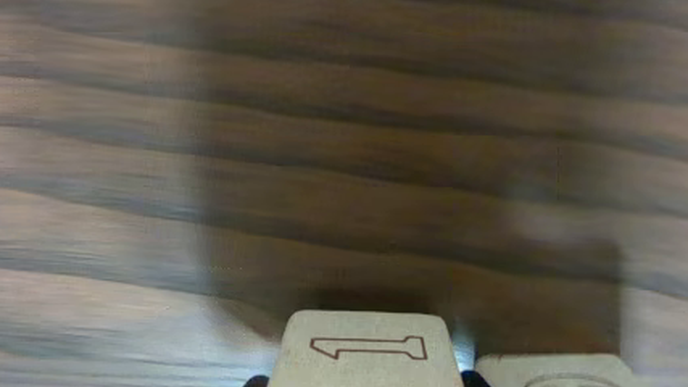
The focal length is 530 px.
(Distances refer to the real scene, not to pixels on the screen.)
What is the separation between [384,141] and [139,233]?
0.052 meters

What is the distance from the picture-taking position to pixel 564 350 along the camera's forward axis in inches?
4.12

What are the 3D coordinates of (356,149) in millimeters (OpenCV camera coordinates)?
(2, -8, 99)

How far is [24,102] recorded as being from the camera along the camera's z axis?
0.101 metres

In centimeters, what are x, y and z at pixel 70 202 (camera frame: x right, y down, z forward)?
(-5.4, 0.2, 10.4)

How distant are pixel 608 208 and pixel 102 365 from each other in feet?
0.357

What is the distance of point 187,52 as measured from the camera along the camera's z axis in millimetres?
97

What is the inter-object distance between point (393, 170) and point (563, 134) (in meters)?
0.032

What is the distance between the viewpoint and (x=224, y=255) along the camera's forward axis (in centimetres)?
10.5

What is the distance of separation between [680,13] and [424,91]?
46 millimetres

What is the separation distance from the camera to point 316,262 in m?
0.104

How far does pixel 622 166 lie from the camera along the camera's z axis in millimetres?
97

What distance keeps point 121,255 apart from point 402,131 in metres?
0.061

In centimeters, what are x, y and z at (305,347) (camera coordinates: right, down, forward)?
(-0.6, 2.5, 8.6)

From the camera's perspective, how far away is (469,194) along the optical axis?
3.92 inches

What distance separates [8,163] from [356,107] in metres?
0.069

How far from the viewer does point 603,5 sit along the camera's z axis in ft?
0.301

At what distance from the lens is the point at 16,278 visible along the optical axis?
108 mm
